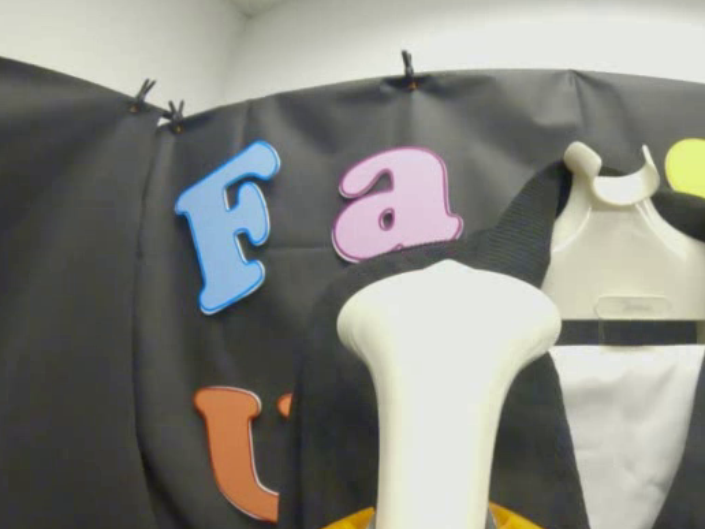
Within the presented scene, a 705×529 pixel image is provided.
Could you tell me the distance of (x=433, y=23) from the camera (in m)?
1.156

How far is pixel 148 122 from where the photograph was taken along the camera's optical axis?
870 millimetres

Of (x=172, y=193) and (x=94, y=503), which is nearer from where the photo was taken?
(x=94, y=503)

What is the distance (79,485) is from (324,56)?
1.451m

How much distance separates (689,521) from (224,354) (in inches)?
29.11

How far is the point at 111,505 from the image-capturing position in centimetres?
60.9

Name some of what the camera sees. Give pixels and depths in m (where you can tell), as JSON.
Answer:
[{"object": "white garment steamer", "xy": [437, 438], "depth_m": 0.110}, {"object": "pale hanger", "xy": [629, 246]}, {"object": "white shirt", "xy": [629, 451], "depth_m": 0.173}]

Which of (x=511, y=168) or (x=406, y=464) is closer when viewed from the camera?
(x=406, y=464)

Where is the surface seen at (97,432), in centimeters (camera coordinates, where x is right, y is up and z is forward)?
(-48.2, -31.1, 64.3)

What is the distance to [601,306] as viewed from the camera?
21.8 cm

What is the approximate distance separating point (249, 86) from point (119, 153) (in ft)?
2.530

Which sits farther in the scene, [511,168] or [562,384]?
[511,168]

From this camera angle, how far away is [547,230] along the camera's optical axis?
0.791ft

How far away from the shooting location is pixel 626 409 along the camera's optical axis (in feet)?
0.597

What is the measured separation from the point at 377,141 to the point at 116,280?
1.892 ft

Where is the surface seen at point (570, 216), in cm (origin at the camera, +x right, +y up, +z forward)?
(13.2, 3.8, 24.9)

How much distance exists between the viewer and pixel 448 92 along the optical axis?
0.798 m

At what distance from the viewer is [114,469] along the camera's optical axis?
0.646 meters
